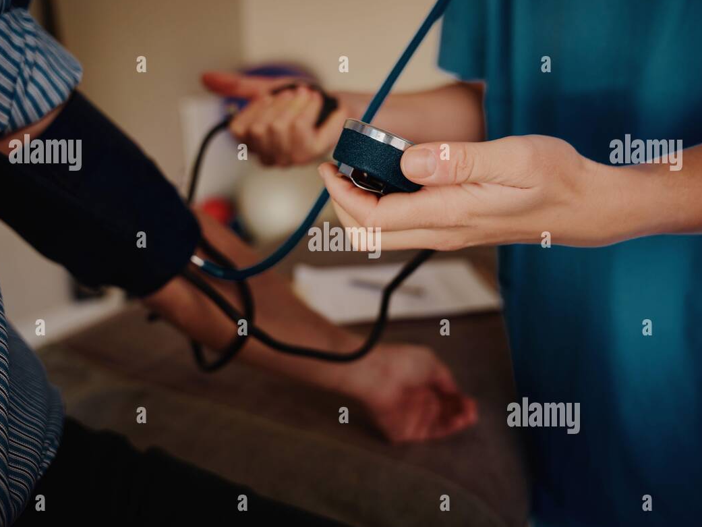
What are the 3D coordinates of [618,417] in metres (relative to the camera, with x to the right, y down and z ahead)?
(0.32, 0.18, 0.64)

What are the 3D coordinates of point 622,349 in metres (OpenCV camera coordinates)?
(0.31, 0.10, 0.62)

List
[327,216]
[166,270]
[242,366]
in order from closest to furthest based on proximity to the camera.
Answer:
[166,270]
[242,366]
[327,216]

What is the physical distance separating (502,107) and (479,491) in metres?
0.46

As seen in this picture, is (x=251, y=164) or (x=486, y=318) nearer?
(x=486, y=318)

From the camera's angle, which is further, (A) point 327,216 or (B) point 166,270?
(A) point 327,216

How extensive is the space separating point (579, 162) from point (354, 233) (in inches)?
7.1

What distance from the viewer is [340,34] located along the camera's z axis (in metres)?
2.09

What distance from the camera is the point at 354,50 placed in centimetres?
209

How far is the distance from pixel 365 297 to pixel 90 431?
23.8 inches

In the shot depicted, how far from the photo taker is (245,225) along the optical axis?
226 cm

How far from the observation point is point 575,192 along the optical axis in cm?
42

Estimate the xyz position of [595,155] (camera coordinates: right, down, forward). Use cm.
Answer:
(28, -12, 62)

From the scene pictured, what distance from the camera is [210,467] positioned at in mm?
628

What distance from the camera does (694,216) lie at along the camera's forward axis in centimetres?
45

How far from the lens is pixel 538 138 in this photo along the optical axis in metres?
0.39

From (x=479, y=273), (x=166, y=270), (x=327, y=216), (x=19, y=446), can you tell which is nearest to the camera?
(x=19, y=446)

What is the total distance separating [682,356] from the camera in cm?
59

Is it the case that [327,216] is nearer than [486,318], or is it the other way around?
[486,318]

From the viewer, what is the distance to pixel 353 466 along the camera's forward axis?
63 cm

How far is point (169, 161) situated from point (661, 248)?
1.99 meters

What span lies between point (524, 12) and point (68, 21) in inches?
68.3

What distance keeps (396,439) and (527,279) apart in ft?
0.87
